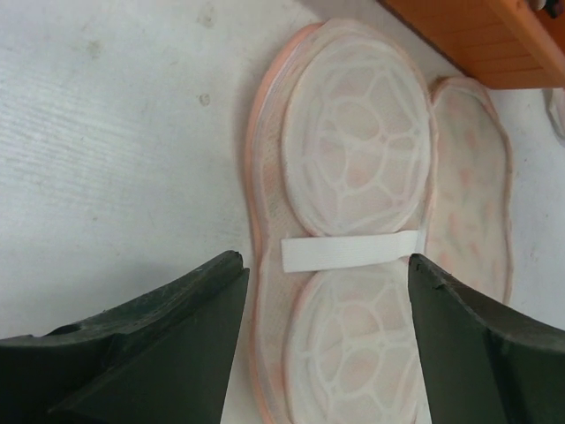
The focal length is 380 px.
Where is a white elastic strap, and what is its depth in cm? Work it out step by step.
Pixel: (312, 253)
Edges: (350, 236), (352, 267)
Span in the image = √((352 - 350)² + (267 - 236)²) = 31 px
Actual span ≈ 2.3 cm
Depth = focal length · actual span / span in the image = 380 · 2.3 / 31 = 28.2 cm
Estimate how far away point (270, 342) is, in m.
0.232
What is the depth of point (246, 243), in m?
0.245
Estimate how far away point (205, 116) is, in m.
0.225
